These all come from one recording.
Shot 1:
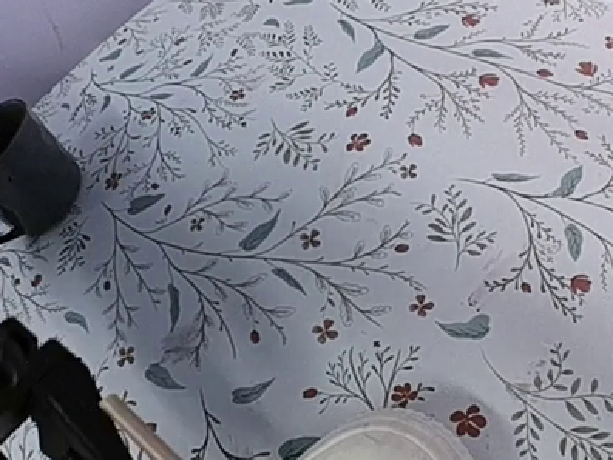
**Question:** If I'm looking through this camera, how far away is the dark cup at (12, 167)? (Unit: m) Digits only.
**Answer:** 0.357

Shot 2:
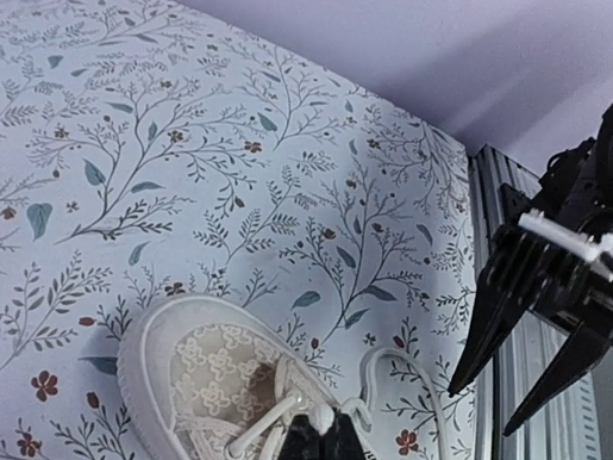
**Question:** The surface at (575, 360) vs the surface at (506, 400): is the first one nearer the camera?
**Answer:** Yes.

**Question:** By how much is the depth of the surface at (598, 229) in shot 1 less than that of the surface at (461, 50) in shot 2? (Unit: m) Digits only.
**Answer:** 0.283

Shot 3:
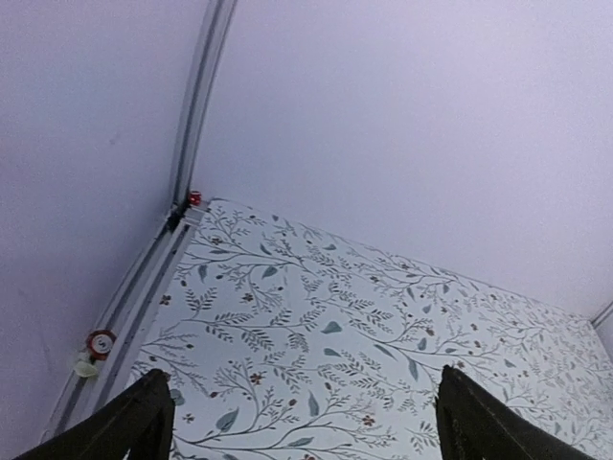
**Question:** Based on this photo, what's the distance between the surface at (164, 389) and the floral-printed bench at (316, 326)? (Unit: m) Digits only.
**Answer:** 0.337

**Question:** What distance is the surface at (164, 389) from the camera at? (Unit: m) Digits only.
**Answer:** 0.092

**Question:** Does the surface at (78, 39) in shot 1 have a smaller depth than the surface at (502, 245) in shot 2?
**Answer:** No.

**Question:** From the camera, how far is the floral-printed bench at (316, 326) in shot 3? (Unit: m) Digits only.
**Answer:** 0.414

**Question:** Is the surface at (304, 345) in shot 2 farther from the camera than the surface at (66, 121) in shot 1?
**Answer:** No.

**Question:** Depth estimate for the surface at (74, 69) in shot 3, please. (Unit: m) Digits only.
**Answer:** 0.166

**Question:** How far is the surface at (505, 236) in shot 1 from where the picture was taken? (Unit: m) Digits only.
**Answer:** 0.283

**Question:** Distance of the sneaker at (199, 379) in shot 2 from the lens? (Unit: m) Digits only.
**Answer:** 0.179

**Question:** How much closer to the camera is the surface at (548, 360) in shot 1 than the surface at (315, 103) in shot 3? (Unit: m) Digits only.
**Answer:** 0.221

